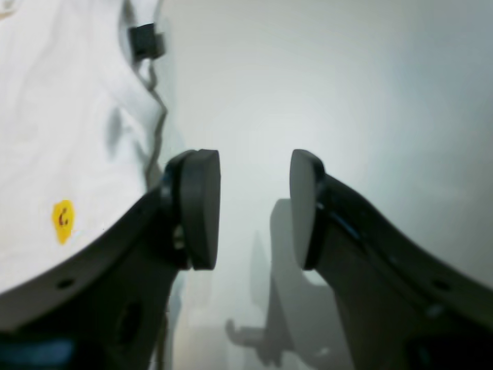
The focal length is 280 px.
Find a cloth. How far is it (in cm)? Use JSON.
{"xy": [50, 106], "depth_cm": 25.4}
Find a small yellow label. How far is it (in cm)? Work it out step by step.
Position in the image: (64, 211)
Opposite edges: (63, 200), (63, 244)
Size in pixels = 244 - 200 = 44 px
Real size ≈ 3.7 cm
Depth = focal length × real size / size in pixels = 280 × 3.7 / 44 = 23.5 cm
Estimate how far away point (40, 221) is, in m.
0.249
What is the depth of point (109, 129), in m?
0.228
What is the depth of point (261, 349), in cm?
18.9
